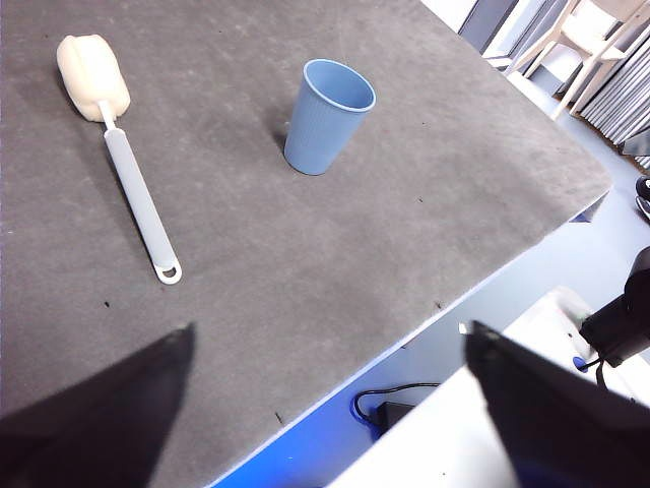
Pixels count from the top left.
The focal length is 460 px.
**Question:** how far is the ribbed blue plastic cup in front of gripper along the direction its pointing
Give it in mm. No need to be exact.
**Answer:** 382 millimeters

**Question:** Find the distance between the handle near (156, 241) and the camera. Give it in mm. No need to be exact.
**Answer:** 395 millimeters

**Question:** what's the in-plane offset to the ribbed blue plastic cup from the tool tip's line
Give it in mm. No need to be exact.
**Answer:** 10 millimeters left / 12 millimeters up

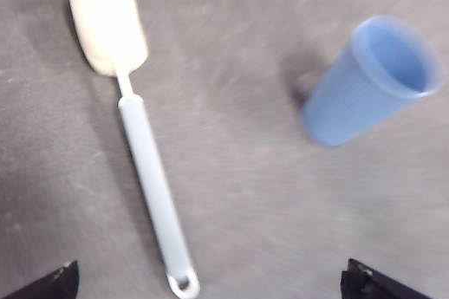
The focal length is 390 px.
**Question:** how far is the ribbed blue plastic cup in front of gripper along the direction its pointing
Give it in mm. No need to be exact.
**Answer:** 275 millimeters

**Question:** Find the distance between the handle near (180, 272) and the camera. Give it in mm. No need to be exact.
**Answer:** 296 millimeters

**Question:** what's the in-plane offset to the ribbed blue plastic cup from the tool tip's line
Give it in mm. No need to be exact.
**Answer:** 163 millimeters right / 52 millimeters up

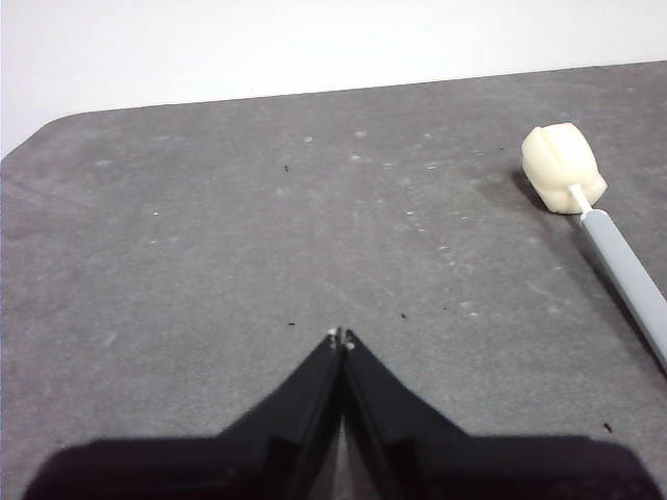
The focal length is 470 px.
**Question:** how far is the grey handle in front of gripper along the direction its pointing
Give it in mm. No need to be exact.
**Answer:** 135 millimeters

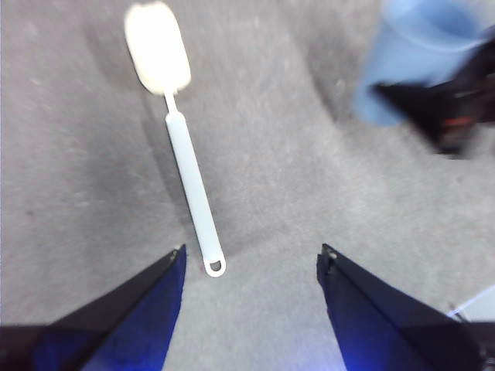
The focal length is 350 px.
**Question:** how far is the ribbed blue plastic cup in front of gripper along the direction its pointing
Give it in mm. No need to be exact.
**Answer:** 175 millimeters

